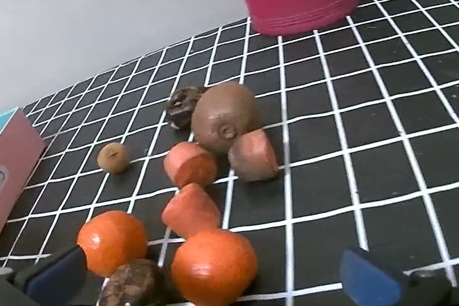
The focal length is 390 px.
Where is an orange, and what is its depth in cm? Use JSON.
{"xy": [213, 268], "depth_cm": 17.1}
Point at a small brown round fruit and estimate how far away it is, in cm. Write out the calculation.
Pixel: (114, 159)
Endpoints: (103, 169), (125, 147)
Apparent size = √((125 - 103)² + (169 - 147)²) = 31 px
Real size ≈ 2.6 cm
Depth = focal length · real size / apparent size = 390 · 2.6 / 31 = 32.7 cm
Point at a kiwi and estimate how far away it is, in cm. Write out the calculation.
Pixel: (225, 114)
Endpoints: (195, 137), (252, 94)
Apparent size = √((252 - 195)² + (137 - 94)²) = 71 px
Real size ≈ 4.8 cm
Depth = focal length · real size / apparent size = 390 · 4.8 / 71 = 26.4 cm
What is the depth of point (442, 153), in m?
0.203
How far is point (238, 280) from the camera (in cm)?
17.1
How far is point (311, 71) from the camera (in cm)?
32.9
